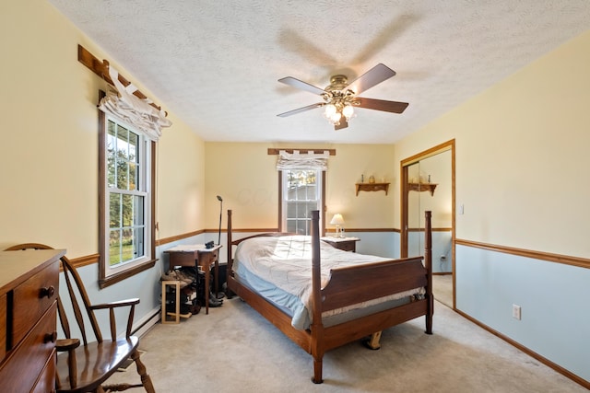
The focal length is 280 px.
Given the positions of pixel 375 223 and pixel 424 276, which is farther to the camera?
pixel 375 223

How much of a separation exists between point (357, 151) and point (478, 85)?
240 centimetres

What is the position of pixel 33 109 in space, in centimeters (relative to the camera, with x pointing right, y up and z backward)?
(-146, 49, -156)

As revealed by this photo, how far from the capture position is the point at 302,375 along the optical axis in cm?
207

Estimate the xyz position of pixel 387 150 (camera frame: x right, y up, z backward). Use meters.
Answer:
(1.66, 0.83, -5.00)

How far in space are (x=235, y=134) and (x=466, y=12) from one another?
10.9ft

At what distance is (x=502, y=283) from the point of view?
262cm

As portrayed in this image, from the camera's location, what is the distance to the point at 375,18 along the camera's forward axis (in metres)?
1.76

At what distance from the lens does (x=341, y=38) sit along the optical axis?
1.95 meters

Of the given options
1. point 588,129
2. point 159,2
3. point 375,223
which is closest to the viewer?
point 159,2

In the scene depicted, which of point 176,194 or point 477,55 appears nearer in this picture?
point 477,55

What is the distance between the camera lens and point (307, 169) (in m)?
4.89

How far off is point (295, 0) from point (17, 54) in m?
1.52

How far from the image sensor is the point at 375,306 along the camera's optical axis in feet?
7.68

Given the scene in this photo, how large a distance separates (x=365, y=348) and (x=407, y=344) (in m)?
0.40

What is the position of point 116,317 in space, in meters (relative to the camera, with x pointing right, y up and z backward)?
(-1.50, -1.02, -2.34)

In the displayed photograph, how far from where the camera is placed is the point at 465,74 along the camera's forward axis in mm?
2469

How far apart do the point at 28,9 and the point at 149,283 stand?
2.39 meters

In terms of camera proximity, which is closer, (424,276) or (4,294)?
(4,294)

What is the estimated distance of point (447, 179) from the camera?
16.5ft

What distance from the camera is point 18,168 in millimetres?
1479

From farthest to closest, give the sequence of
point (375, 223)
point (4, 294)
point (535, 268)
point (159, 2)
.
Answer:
point (375, 223) → point (535, 268) → point (159, 2) → point (4, 294)

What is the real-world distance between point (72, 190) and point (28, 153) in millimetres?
384
